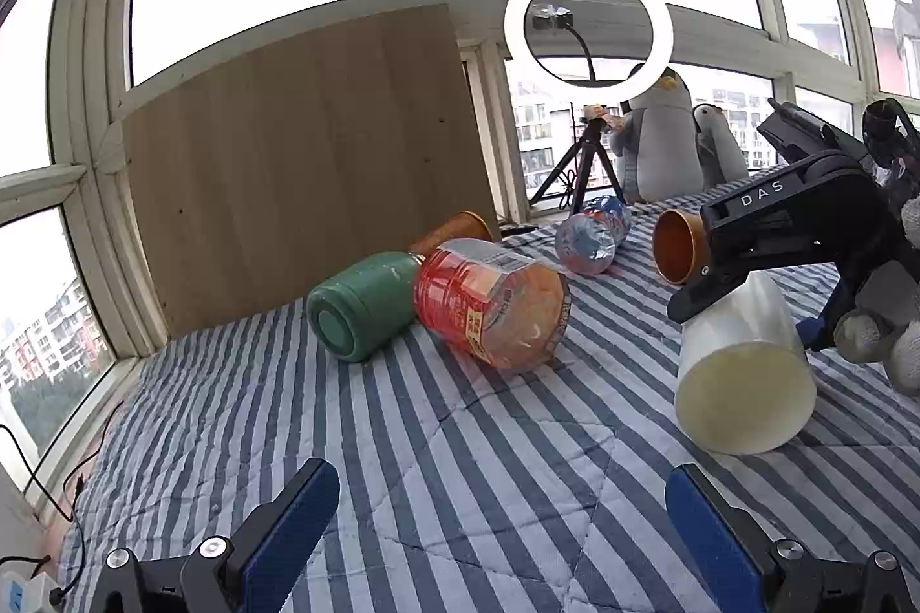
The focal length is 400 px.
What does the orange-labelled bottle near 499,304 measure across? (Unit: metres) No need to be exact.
Around 0.07 m.
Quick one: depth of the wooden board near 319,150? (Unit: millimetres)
Around 473 mm.
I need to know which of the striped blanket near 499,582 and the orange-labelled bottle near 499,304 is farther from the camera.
The orange-labelled bottle.
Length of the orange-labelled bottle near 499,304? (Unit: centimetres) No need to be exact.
Around 12 cm.
